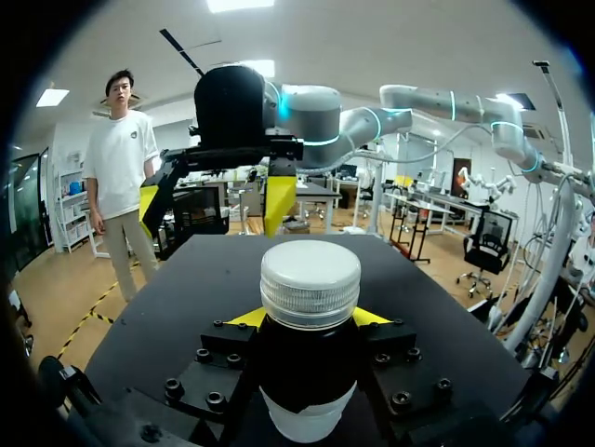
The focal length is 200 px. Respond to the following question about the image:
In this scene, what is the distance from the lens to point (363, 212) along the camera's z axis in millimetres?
3837

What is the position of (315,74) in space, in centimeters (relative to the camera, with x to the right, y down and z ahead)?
(17.1, -235.2, 231.6)

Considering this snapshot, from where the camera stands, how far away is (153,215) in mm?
115

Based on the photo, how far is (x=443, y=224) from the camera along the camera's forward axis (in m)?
3.60

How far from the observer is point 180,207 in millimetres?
1582

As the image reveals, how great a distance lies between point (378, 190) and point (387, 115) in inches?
93.74

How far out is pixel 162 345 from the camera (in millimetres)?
195

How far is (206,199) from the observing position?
1625 mm

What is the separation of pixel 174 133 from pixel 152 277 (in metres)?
5.03

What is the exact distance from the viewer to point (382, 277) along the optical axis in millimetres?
428

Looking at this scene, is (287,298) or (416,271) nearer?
(287,298)

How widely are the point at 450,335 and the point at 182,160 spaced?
445 mm

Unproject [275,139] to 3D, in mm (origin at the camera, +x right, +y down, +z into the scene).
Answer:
(-27, -84, 168)

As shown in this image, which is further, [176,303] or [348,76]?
[348,76]

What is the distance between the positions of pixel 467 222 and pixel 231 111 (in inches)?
238.15

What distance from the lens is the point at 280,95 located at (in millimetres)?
277

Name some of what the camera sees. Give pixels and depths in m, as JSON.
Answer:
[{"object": "cap", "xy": [311, 282], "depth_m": 0.065}]

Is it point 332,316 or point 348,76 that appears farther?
point 348,76
